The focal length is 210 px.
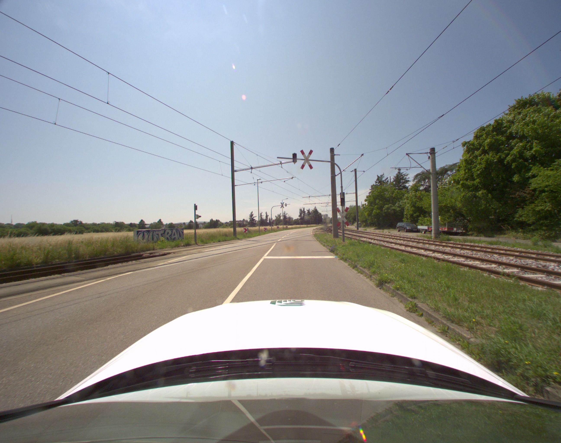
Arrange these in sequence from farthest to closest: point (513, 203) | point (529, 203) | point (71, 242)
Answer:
point (513, 203) > point (529, 203) > point (71, 242)

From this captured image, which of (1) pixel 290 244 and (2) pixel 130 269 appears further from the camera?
(1) pixel 290 244

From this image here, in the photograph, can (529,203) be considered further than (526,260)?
Yes

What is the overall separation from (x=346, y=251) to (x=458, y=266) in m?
3.98

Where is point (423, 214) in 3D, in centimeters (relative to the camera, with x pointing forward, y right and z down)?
(3330, 2200, -98)

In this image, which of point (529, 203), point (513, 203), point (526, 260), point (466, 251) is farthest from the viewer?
point (513, 203)

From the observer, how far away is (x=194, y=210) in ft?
56.5

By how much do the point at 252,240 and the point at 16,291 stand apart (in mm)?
14829

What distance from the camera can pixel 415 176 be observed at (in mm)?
56614

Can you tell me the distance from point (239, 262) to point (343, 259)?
409cm

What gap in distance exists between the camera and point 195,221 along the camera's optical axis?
1723cm

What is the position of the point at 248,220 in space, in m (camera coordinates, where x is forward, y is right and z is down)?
(25.41, -4.39, -0.03)

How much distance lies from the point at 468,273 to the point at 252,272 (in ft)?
18.0

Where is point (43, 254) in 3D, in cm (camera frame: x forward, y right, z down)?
(938, -1076, 153)

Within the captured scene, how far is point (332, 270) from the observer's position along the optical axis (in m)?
6.73

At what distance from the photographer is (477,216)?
19634 millimetres

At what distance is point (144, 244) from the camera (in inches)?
524

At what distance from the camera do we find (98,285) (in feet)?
17.4

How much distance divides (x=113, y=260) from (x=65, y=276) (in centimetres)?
436

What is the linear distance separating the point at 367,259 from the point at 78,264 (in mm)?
11974

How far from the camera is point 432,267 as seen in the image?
5.50 m

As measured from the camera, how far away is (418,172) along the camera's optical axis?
54.1 meters

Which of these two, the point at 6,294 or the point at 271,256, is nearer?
the point at 6,294
